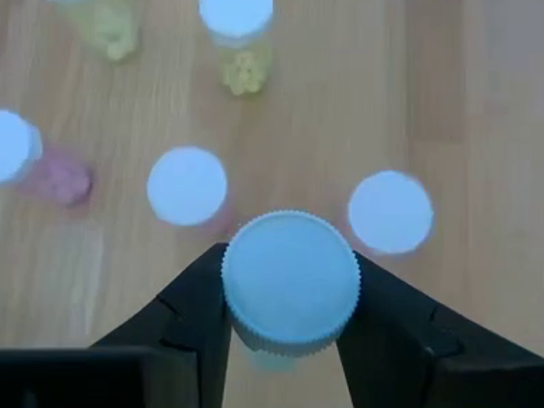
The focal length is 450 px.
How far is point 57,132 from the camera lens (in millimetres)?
212

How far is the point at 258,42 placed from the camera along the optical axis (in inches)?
6.56

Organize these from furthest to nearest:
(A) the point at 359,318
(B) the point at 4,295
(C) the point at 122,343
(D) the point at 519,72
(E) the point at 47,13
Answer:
(D) the point at 519,72 > (E) the point at 47,13 > (B) the point at 4,295 > (A) the point at 359,318 > (C) the point at 122,343

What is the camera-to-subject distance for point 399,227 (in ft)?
0.478

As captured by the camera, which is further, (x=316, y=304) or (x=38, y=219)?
(x=38, y=219)

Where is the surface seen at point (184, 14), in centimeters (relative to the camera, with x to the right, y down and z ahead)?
(-4.4, -9.6, 22.1)

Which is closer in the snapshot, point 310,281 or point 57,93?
point 310,281

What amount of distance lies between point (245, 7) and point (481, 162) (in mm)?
167

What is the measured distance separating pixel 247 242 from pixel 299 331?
0.064 feet

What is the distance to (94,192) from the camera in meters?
0.207

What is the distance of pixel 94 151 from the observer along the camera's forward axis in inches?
8.30

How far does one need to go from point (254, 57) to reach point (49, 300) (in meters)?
0.144

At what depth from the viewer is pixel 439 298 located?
245mm

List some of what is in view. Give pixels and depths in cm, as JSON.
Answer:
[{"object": "pale bluish-green bottle", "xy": [289, 281], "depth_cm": 8.7}]

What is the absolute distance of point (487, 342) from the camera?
64 mm

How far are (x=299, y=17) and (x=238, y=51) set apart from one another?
0.066 metres

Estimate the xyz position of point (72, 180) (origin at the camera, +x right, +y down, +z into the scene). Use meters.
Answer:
(-0.091, -0.011, 0.198)

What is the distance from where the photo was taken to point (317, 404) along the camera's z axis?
193 mm
